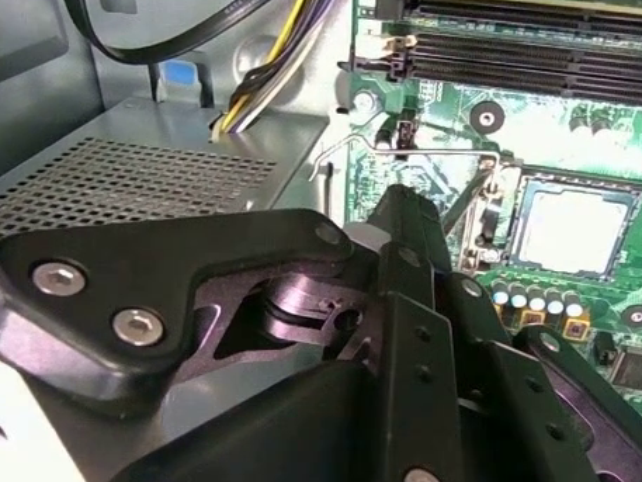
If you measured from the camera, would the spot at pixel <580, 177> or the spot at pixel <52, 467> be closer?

The spot at pixel <52, 467>.

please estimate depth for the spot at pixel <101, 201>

About 169 mm.

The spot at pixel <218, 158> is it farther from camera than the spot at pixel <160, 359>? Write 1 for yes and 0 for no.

1

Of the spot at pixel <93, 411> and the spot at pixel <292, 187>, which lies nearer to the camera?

The spot at pixel <93, 411>.

